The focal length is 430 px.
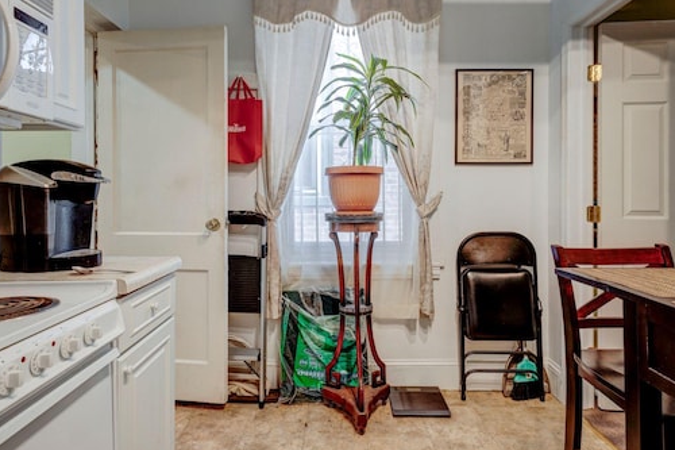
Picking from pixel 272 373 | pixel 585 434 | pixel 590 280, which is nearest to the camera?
pixel 590 280

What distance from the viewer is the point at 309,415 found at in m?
2.40

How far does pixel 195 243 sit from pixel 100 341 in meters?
1.36

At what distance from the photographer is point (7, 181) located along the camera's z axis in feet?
4.49

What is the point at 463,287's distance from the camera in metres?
2.59

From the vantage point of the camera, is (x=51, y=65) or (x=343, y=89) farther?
(x=343, y=89)

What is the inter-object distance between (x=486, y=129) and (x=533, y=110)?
316 mm

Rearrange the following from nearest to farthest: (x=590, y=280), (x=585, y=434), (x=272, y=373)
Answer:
(x=590, y=280)
(x=585, y=434)
(x=272, y=373)

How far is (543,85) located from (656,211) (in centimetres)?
95

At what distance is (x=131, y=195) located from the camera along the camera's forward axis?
2504 millimetres

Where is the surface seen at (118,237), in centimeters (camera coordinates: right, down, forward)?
(-128, 7, 252)

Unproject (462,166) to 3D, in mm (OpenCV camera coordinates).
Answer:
(775, -365, 2691)

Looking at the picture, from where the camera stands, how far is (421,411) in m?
2.42

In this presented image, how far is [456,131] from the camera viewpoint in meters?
2.66

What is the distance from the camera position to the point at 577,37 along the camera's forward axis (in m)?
2.41

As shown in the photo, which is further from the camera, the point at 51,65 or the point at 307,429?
the point at 307,429

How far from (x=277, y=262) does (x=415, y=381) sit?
112cm

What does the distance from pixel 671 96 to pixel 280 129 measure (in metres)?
2.18

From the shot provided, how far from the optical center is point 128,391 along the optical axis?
136 cm

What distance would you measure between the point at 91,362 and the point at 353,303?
5.22 ft

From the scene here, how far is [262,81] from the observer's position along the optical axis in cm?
256

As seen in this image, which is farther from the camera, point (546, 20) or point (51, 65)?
point (546, 20)

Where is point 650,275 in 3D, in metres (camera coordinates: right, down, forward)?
(0.95, 0.15, 1.34)
